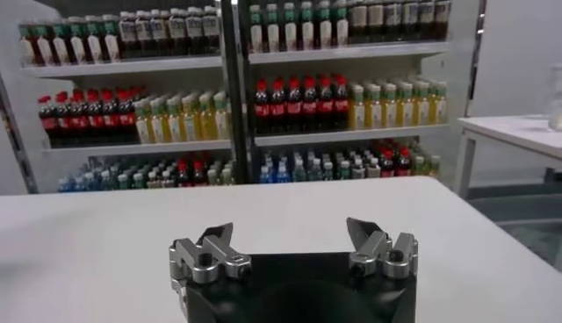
is the camera less than 0.6 m away from the spot at (465,35)
a) No
b) Yes
Answer: a
Check which of the spot at (311,172) and the spot at (433,242) is farther from the camera.
a) the spot at (311,172)
b) the spot at (433,242)
Answer: a
The spot at (63,122) vs the spot at (76,217), which is nearer the lens?
a) the spot at (63,122)
b) the spot at (76,217)
Answer: b
Camera distance of the spot at (543,189)?
a) 1.29 m
b) 2.10 m
Answer: b
From this vantage point, how far off is the spot at (541,23)?
a) 1.72 m
b) 2.48 m
c) 5.15 m
d) 3.58 m
Answer: a
Distance of the spot at (311,172) relative to the spot at (541,23)?
a) 1.71 m
b) 0.93 m
Answer: a
What is the distance between the spot at (76,217) and the spot at (543,189), measured point to point?
a) 0.91 m
b) 1.32 m
c) 2.78 m
d) 1.92 m
Answer: c
